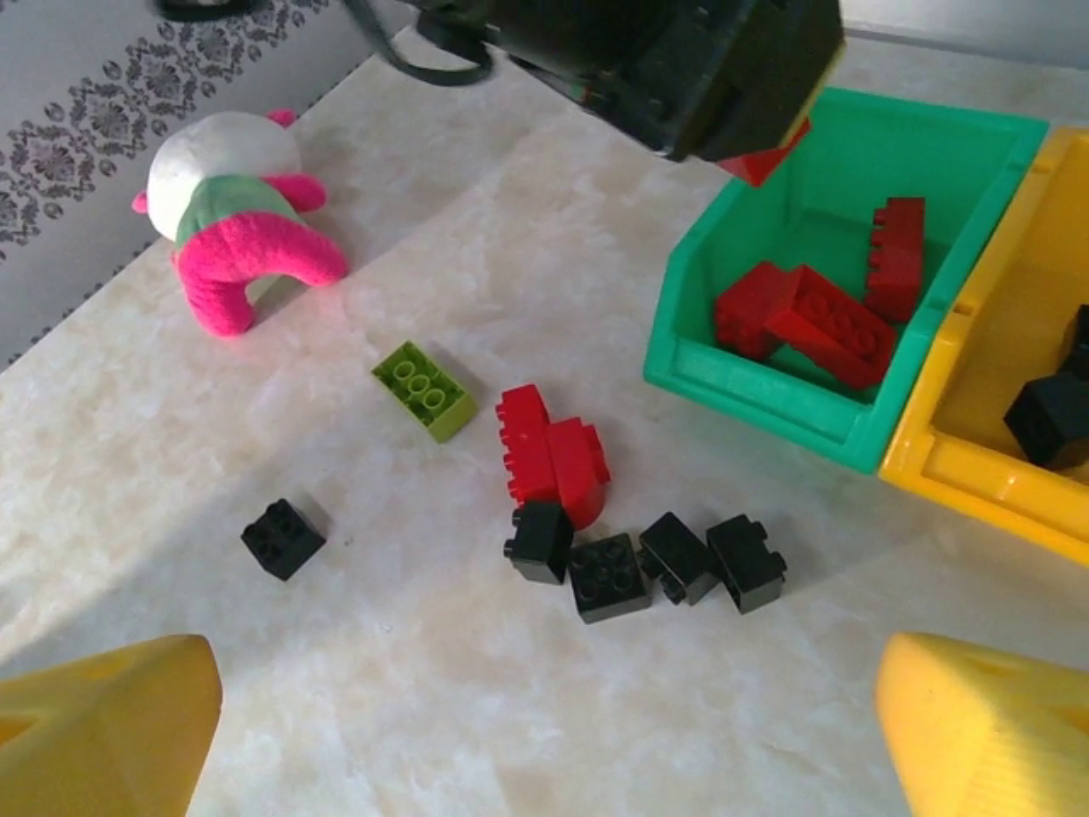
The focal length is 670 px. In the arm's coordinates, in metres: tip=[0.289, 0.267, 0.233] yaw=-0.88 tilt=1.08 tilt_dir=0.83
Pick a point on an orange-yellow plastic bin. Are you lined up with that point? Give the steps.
Orange-yellow plastic bin: pixel (955, 455)
Where the gripper would land, going straight down: (686, 803)
Offset right in the picture ≈ 0.127 m
Offset up in the picture ≈ 0.116 m
Picture right, in the arm's axes = (cos(yaw), sin(yaw)) = (cos(-0.88), sin(-0.88)) = (0.637, -0.771)
Picture up, in the arm's axes = (-sin(yaw), cos(yaw)) = (0.771, 0.637)
Move = offset right · picture right + offset up · picture up = 0.127 · (0.637, -0.771) + 0.116 · (0.771, 0.637) = (0.170, -0.024) m
New position = tip + move = (0.289, 0.267) + (0.170, -0.024) = (0.459, 0.243) m
Distance to move = √(0.170² + (-0.024)²) = 0.172 m
Lined up (within 0.02 m)? 0.172 ≥ 0.02, so no
